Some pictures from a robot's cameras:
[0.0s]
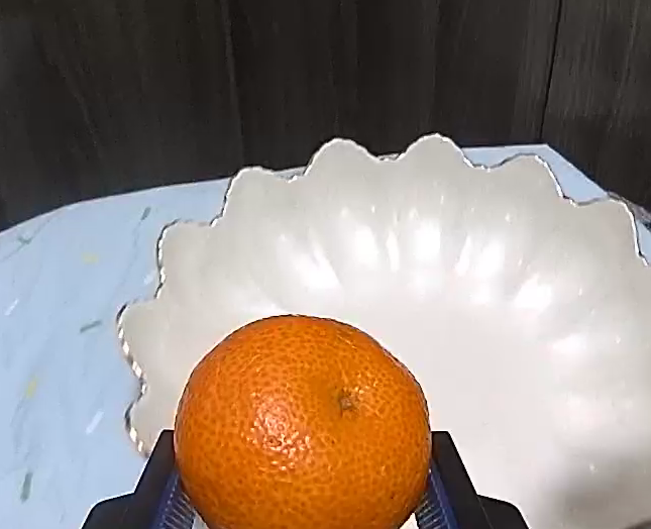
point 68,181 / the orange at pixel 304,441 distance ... 0.569 m
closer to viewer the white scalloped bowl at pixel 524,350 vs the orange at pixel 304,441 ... The orange
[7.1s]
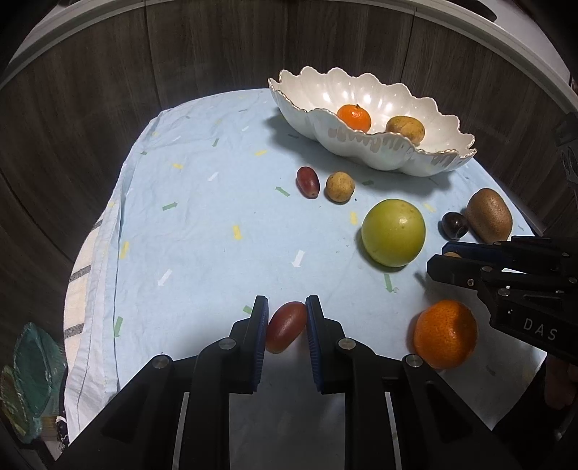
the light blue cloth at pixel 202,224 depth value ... 0.166 m
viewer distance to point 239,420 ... 0.091 m
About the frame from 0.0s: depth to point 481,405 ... 0.309 m
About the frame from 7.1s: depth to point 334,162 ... 0.227 m
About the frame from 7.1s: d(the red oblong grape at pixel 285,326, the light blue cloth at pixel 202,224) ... 0.105 m
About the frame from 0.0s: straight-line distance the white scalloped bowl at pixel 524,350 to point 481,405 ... 0.047 m
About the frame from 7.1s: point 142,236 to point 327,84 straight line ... 0.353 m
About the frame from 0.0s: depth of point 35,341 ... 0.347 m
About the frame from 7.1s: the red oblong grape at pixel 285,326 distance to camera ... 0.107 m
